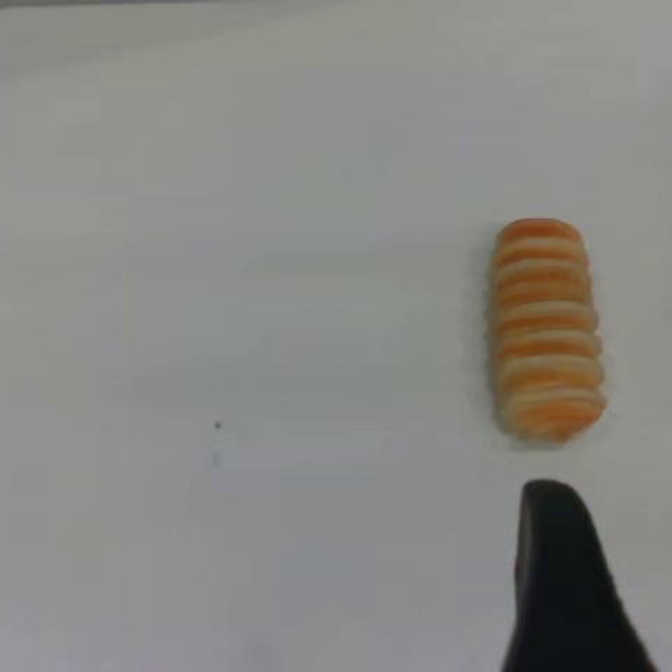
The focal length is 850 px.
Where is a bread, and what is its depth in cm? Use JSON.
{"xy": [548, 332], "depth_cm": 50.0}
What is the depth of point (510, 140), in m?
0.617
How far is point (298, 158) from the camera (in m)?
0.607
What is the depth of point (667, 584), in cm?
47.5
